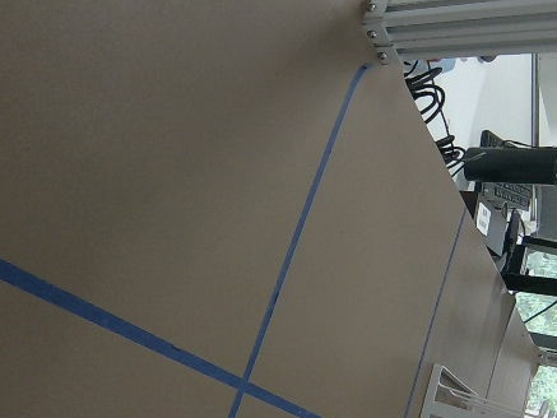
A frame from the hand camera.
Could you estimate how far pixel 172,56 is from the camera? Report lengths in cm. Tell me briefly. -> Relative to the camera, pixel 172,56 sits at a depth of 41.3 centimetres.
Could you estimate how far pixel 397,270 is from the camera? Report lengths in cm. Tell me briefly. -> Relative to the camera, pixel 397,270 sits at a depth of 74.2 centimetres.
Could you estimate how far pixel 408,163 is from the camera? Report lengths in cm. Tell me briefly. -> Relative to the camera, pixel 408,163 sits at a depth of 74.1 centimetres.
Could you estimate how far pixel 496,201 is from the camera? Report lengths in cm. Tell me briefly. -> Relative to the camera, pixel 496,201 sits at a depth of 131.3 centimetres.
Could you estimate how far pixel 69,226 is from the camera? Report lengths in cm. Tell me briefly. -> Relative to the camera, pixel 69,226 sits at a depth of 35.6 centimetres.
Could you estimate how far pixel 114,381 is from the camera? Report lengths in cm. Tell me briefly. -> Relative to the camera, pixel 114,381 sits at a depth of 39.2 centimetres.
